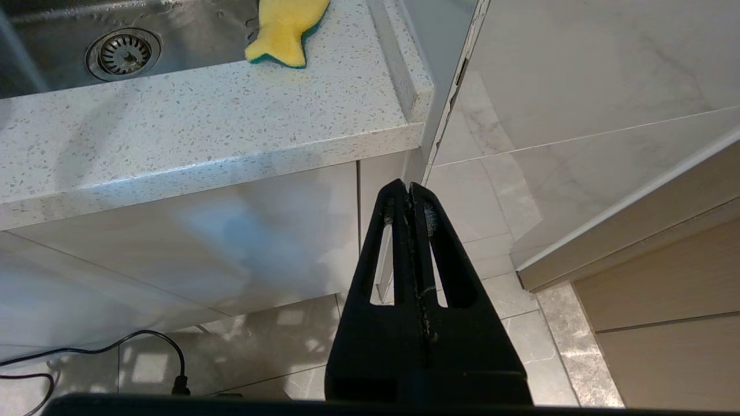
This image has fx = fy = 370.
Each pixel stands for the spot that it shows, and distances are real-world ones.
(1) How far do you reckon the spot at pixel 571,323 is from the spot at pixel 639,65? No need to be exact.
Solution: 929 mm
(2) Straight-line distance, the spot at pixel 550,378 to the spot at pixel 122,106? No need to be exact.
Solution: 1127 mm
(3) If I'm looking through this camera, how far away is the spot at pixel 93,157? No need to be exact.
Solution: 296 mm
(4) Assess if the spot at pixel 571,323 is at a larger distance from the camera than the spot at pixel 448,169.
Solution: yes
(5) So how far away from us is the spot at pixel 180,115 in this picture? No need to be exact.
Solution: 314 mm
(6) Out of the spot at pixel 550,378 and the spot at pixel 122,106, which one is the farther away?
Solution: the spot at pixel 550,378
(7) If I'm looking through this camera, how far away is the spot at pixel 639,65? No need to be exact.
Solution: 274 mm
